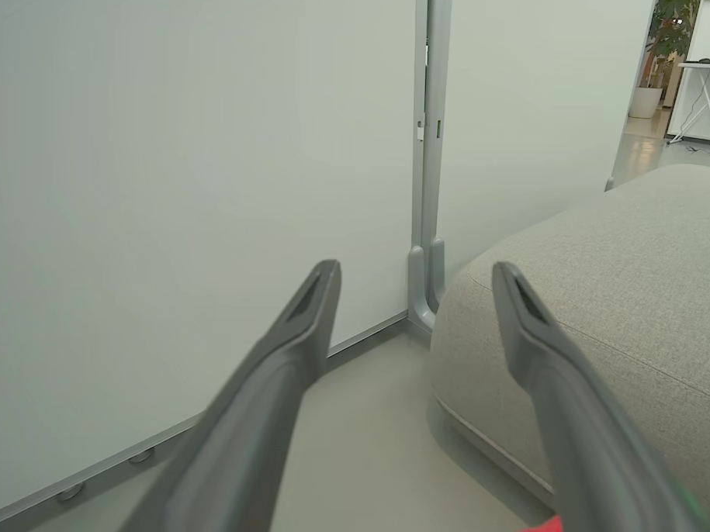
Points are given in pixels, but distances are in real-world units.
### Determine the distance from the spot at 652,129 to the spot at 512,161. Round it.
138 inches

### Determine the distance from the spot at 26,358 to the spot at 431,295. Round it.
27 inches

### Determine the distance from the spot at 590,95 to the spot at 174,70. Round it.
44 inches

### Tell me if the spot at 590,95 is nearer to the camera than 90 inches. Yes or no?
Yes

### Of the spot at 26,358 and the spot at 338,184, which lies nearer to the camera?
The spot at 26,358

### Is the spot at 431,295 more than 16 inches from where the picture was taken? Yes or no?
Yes

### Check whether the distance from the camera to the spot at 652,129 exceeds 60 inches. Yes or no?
Yes

